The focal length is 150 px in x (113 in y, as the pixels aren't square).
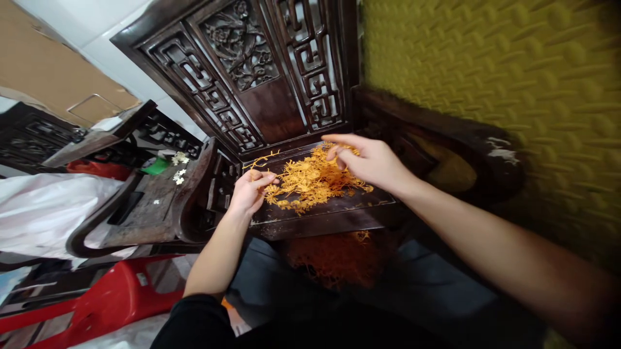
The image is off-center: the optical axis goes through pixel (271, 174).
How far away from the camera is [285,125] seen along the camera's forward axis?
1.996 feet

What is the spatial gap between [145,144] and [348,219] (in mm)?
914

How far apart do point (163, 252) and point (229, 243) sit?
0.66 meters

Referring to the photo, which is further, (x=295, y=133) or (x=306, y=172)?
(x=295, y=133)

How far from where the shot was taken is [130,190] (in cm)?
65.8

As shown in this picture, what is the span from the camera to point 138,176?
71.4 cm

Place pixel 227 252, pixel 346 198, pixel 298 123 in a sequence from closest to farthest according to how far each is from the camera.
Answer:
pixel 227 252 → pixel 346 198 → pixel 298 123

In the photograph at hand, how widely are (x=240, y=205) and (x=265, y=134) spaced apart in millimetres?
460

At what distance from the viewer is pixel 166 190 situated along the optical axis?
570 millimetres

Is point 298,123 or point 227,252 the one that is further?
point 298,123

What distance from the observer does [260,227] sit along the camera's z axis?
20.85 inches

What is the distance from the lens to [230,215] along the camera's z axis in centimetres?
29.9

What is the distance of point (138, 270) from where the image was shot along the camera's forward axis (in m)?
0.68

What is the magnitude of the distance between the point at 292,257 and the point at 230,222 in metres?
0.58

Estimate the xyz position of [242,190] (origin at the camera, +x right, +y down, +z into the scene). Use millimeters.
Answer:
(-58, 41, 299)

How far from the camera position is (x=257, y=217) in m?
0.56

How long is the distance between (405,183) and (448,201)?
50 mm

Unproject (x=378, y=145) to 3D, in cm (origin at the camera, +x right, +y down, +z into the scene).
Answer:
(15.0, -5.4, 21.4)

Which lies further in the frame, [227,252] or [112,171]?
[112,171]

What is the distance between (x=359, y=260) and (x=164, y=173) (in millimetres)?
865

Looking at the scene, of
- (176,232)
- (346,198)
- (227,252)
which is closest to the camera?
(227,252)

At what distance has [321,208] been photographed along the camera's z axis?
1.647 ft

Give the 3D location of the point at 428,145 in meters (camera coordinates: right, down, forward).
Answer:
(0.363, -0.088, 0.352)
